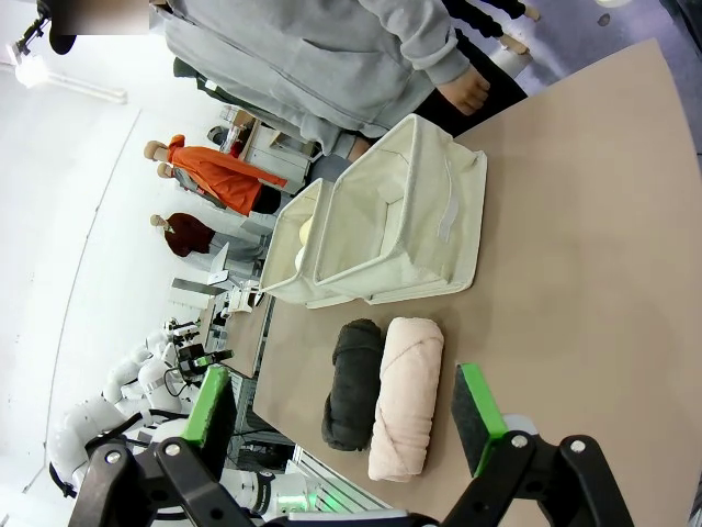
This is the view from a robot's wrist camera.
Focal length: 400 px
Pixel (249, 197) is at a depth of 274 cm.
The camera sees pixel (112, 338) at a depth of 394 cm.
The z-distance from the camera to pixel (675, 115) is 29 cm.
